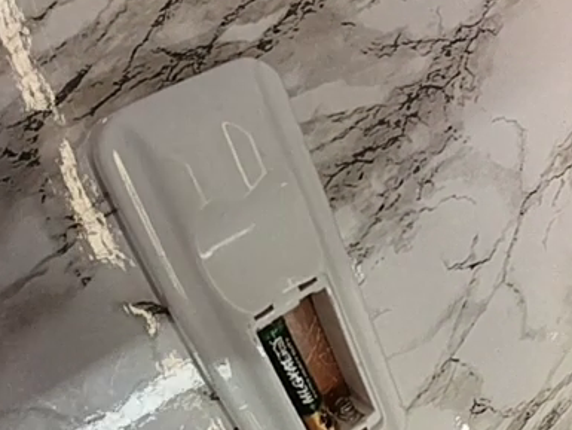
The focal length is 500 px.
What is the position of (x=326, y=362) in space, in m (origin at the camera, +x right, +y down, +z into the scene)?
(0.011, 0.041, 0.137)

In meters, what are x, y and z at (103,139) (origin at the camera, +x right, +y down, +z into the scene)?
(-0.039, -0.016, 0.102)

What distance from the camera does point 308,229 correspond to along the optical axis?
0.122m

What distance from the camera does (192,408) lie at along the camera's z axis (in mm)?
134

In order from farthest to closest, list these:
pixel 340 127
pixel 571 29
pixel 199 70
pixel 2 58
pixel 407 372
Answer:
pixel 571 29 → pixel 407 372 → pixel 340 127 → pixel 199 70 → pixel 2 58

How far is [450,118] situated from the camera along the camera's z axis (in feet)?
0.558

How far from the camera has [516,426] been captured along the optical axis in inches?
8.64

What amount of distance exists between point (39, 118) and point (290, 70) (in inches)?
2.71

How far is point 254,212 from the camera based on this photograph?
0.114m

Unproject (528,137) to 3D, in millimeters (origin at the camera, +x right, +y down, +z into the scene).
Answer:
(103, -33, 194)

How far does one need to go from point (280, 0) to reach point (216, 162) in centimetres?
5.6

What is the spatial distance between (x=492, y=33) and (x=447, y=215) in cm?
7.5

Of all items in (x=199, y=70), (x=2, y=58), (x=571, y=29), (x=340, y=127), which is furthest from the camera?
(x=571, y=29)

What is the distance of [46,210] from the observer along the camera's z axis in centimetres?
11.0

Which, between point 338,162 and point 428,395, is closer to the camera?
point 338,162

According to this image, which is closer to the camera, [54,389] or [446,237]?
[54,389]

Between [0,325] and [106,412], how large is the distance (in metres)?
0.037

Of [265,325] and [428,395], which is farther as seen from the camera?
[428,395]

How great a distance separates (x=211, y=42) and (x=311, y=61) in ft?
0.100

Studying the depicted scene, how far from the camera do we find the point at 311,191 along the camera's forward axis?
124mm

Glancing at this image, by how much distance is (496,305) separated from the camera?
0.196 m

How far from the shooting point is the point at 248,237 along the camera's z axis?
11.4cm
